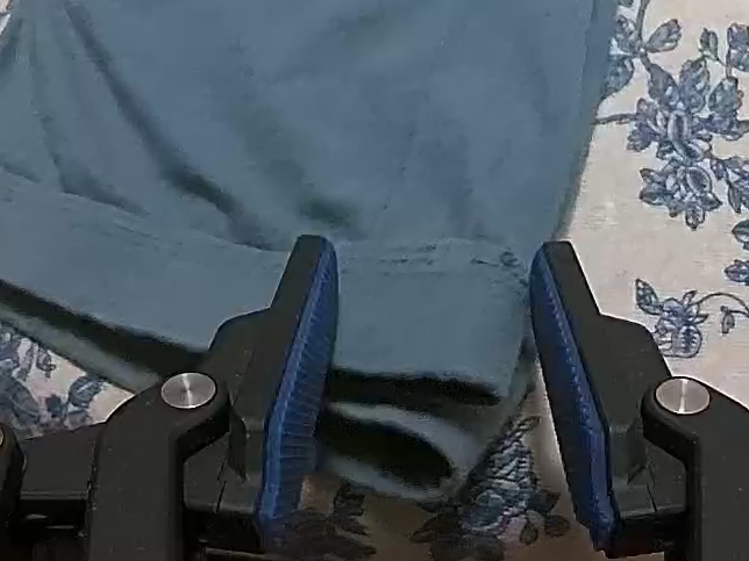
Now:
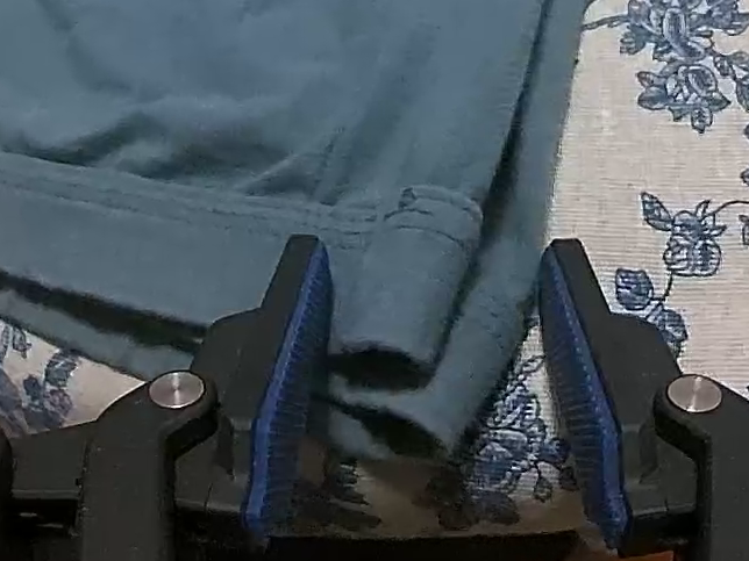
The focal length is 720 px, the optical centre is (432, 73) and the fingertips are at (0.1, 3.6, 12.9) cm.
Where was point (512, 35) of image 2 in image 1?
[530, 124]
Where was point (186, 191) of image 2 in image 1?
[220, 241]
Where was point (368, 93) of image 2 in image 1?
[392, 171]
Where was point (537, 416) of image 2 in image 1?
[530, 469]
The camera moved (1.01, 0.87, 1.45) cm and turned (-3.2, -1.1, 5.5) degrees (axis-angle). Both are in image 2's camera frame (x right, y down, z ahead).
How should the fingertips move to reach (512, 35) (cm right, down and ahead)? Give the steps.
Match in image 1: (530, 124)
Lens distortion: small
Corrected for the turn = (530, 124) rotated by (3.2, 1.1, -5.5) degrees = (546, 74)
Parallax in y = 74 - 35 = 39 px
Pixels from centre = 74 - 73 = 1 px
Depth = (focal length × move down - pixels from centre × move ahead) / parallax = (720 × 0.87 - 1 × 1.45) / 39 = (626.4 - 1.45) / 39 = 624.95 / 39 = 16.0 cm
Right of the camera = (x - centre x) × depth / focal length = (512 - 432) × 16.0 / 720 = 1.8 cm
Down from the camera = (y - centre y) × depth / focal length = (35 - 73) × 16.0 / 720 = -0.8 cm
From the fingertips = (right, down, depth) - fingertips = (1.8, -0.8, 16.0) - (0.1, 3.6, 12.9) = (1.7, -4.4, 3.1) cm
Between the fingers? no
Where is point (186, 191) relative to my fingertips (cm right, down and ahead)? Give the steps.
Match in image 1: (220, 241)
Lens distortion: small
Corrected for the turn = (220, 241) rotated by (3.2, 1.1, -5.5) degrees = (252, 217)
Parallax in x = 252 - 186 = 66 px
Pixels from centre = 252 - 432 = -180 px
Depth = (focal length × move right - pixels from centre × move ahead) / parallax = (720 × 1.01 - (-180) × 1.45) / 66 = (727.2 - (-261)) / 66 = 988.2 / 66 = 15.0 cm
Right of the camera ≈ -5.4 cm
Down from the camera ≈ 2.6 cm
From the fingertips = (right, down, depth) - fingertips = (-5.4, 2.6, 15.0) - (0.1, 3.6, 12.9) = (-5.5, -1.0, 2.1) cm
Between the fingers? no
